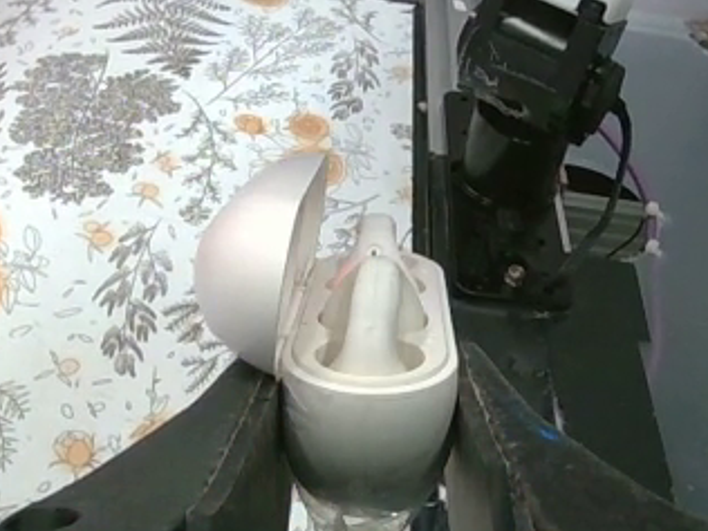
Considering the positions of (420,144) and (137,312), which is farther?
(420,144)

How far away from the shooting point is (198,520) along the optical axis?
75 millimetres

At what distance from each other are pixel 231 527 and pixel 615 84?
1.453 ft

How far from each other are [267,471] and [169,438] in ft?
0.049

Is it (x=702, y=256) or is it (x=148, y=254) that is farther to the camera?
(x=702, y=256)

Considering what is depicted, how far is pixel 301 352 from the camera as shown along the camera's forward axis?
0.114 m

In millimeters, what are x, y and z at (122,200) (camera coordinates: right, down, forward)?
(-134, -38, 514)

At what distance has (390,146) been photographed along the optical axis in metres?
0.588

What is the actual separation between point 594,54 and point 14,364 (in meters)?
0.326

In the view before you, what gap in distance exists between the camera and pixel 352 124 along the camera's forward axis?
0.600 m

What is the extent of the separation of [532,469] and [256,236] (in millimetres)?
45

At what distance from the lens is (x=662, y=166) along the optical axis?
2.041 ft

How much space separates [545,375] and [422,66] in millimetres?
293

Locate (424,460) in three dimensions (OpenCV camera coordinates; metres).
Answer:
(0.009, 0.025, 0.113)

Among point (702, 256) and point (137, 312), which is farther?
point (702, 256)

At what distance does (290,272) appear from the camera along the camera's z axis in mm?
112

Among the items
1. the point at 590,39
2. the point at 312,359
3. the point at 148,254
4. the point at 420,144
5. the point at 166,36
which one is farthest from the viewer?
the point at 166,36

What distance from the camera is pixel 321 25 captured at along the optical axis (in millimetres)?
684

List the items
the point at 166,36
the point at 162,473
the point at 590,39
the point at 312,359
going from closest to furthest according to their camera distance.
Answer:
the point at 162,473 < the point at 312,359 < the point at 590,39 < the point at 166,36

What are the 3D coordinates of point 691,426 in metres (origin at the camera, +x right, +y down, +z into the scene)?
(0.178, 0.085, 0.460)

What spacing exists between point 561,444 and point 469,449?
12 mm

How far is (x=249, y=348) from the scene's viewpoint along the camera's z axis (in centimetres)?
11.4

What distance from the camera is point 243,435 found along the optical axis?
10.0 centimetres
